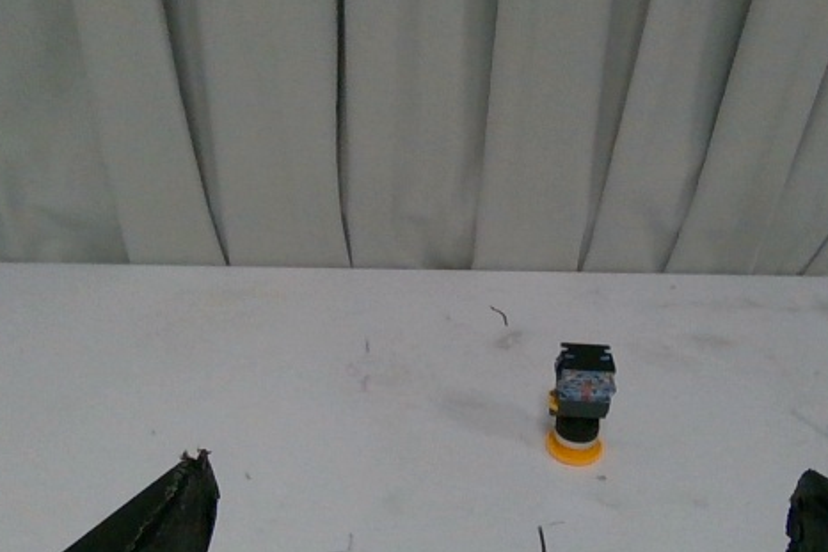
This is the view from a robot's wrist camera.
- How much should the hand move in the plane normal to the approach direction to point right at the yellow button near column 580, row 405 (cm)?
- 8.7 centimetres to the right and 20.5 centimetres down.
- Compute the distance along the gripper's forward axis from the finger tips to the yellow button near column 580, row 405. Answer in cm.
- ~28.4 centimetres.
